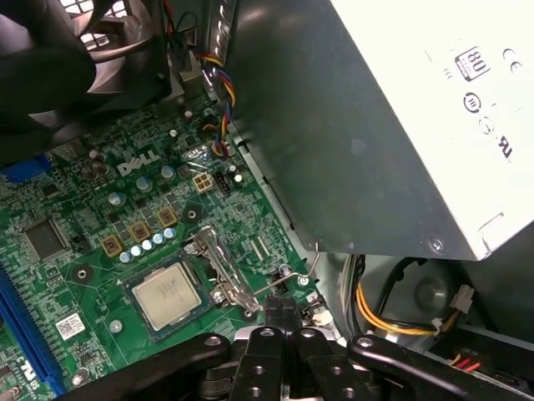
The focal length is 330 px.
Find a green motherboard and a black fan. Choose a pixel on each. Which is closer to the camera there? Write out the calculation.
Green motherboard: pixel (95, 237), depth ≈ 20.4 cm
Black fan: pixel (62, 88), depth ≈ 12.3 cm
Comparison: 12.3 < 20.4
Closer: black fan
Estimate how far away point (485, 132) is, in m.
0.101
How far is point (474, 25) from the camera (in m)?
0.104
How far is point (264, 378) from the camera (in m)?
0.082
